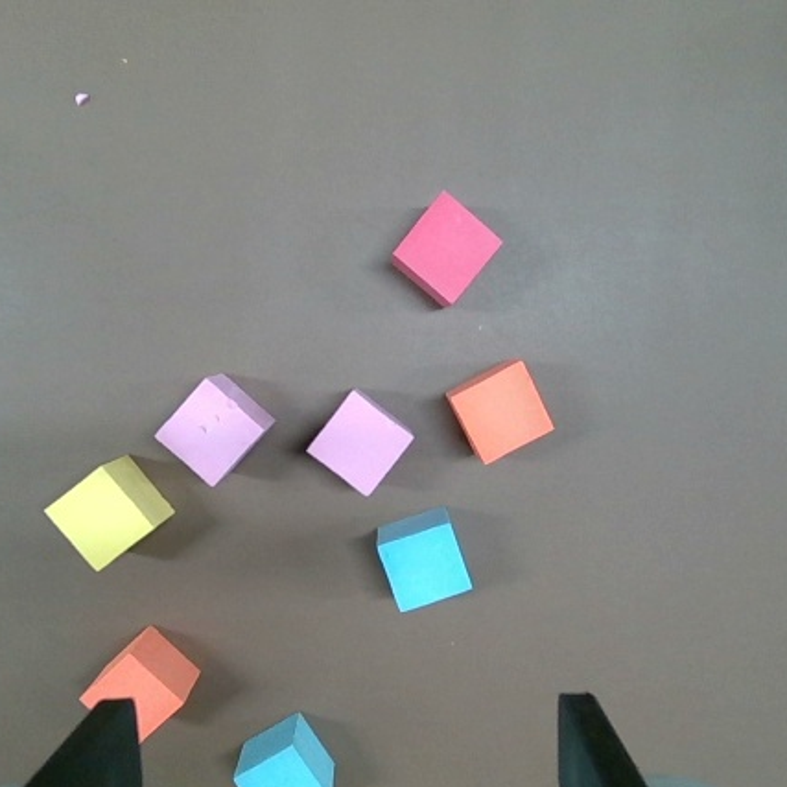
Q1. can you tell me if the purple block at (362, 441) is down or up from the pink block at (448, 247) in the picture?
A1. Down.

Q2. To get the yellow cube at (111, 507) to the horizontal middle of the wrist-camera image, which way does it need to be moved sideways?
A2. Right.

Q3. Moving the yellow cube at (111, 507) horizontally to reach the purple block at (362, 441): right or left?
A3. Right.

Q4. To put the yellow cube at (111, 507) at the pink block at (448, 247), which way in the frame must it move? Answer with up or down.
A4. Up.

Q5. The pink block at (448, 247) is the destination. Which way should the yellow cube at (111, 507) be pushed: left or right?
A5. Right.

